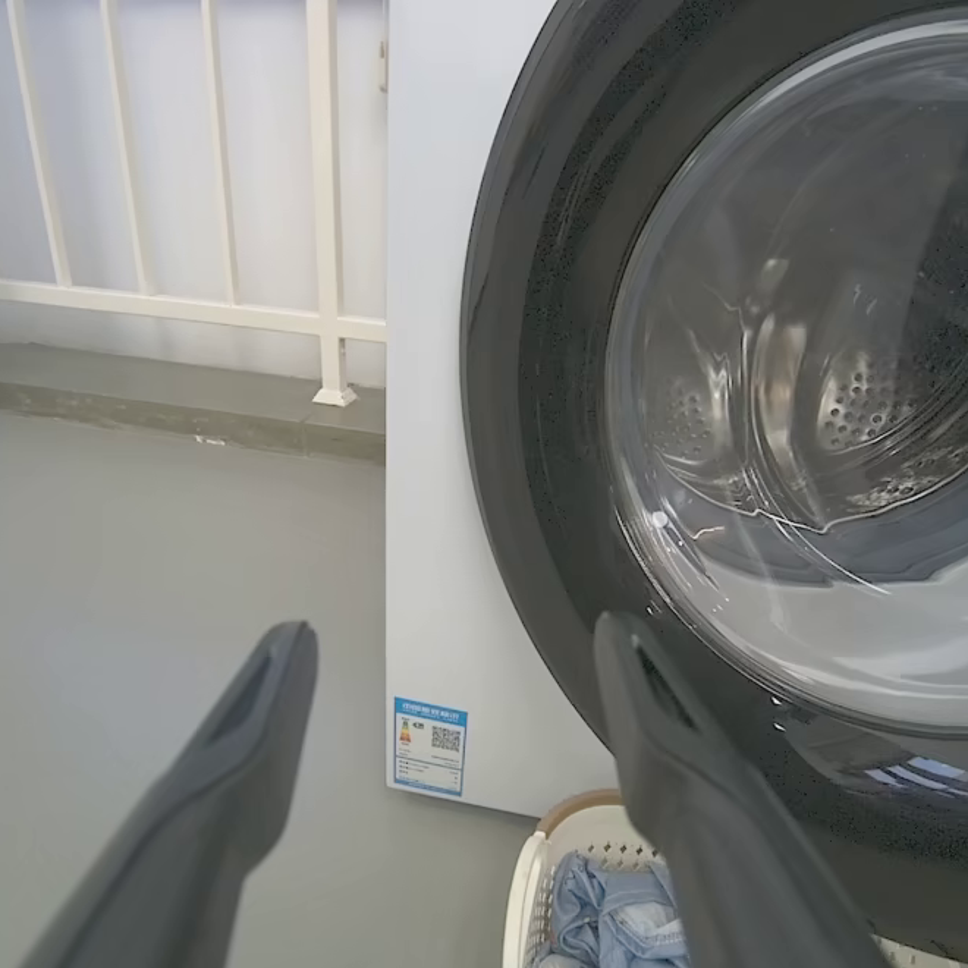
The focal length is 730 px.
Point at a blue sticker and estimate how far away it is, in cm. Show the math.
Pixel: (429, 728)
Opposite edges: (394, 744), (464, 749)
Apparent size = √((464 − 394)² + (749 − 744)²) = 70 px
Real size ≈ 6.1 cm
Distance = focal length × real size / apparent size = 730 × 6.1 / 70 = 63.6 cm
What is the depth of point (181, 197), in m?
1.24
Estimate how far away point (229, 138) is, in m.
1.18
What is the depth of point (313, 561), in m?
1.02
